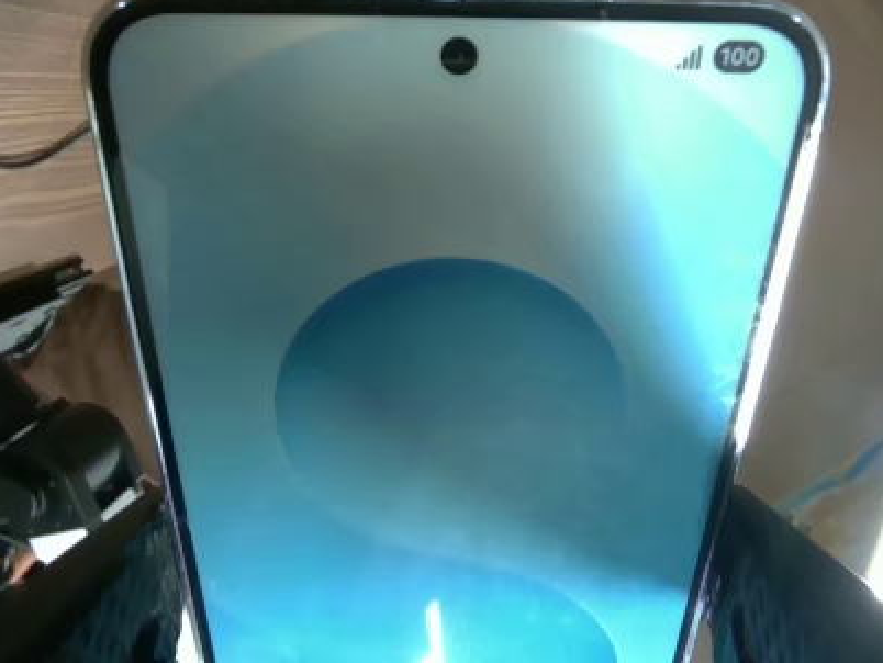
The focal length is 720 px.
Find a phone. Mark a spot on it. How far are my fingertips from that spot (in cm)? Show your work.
Where the fingertips would meet: pixel (446, 522), depth ≈ 9.5 cm
Phone: pixel (455, 187), depth ≈ 7.1 cm
Forward = object depth − fingertip depth = 7.1 − 9.5 = -2.4 cm
Right of the fingertips ≈ 0.1 cm
Down from the fingertips ≈ -4.2 cm
Straight-line distance = √(forward² + right² + down²) = √((-2.4)² + 0.1² + (-4.2)²) = 4.8 cm
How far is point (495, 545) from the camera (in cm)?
8.9
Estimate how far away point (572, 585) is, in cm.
9.1
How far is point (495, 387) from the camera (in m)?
0.080
